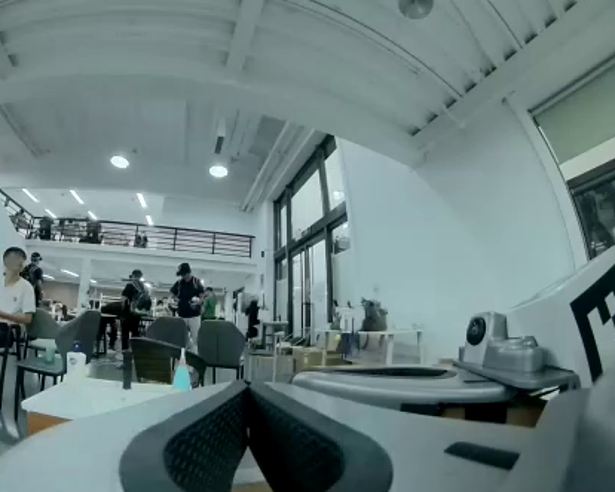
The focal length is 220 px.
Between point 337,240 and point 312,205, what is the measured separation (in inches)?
47.89

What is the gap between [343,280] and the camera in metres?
3.761

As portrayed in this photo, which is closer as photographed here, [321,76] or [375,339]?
[321,76]

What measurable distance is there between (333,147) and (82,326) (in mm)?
4828

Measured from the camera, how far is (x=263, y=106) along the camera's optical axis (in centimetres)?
156.7

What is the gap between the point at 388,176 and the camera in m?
2.781

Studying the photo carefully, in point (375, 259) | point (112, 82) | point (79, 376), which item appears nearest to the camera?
point (79, 376)

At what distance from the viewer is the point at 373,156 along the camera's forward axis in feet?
9.936

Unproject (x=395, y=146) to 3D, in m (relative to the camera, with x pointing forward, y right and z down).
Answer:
(2.122, 0.865, -0.942)

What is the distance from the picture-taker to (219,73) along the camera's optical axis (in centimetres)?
130.4

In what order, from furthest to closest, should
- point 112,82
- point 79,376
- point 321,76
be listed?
point 321,76 > point 112,82 > point 79,376

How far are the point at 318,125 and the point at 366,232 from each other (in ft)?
5.193

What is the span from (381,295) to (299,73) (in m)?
2.335

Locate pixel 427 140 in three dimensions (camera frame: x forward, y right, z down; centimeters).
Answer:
(216.4, 122.1, -104.5)

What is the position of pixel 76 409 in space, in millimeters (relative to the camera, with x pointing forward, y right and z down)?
(359, -716, 534)

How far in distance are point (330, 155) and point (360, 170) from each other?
1.609 metres

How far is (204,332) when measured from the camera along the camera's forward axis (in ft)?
5.448

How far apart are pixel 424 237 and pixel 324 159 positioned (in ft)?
10.310

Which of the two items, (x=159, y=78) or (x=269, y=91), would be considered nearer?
(x=159, y=78)

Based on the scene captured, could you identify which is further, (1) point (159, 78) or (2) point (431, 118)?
(2) point (431, 118)

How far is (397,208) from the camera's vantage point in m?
2.627

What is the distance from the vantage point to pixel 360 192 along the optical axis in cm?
320.8

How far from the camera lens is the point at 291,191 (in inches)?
236.13
